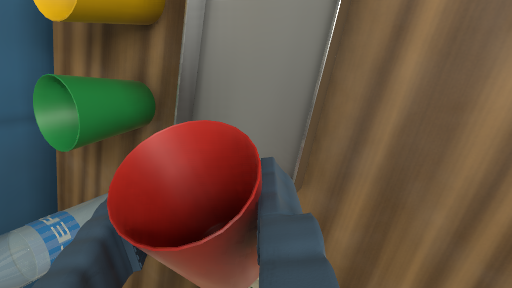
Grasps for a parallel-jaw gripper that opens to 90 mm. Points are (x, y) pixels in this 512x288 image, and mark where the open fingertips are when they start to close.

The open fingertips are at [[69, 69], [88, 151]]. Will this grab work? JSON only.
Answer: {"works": true}

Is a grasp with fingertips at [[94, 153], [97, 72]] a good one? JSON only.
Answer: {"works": true}

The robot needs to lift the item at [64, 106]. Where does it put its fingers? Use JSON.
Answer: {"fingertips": [[75, 65], [95, 152]]}

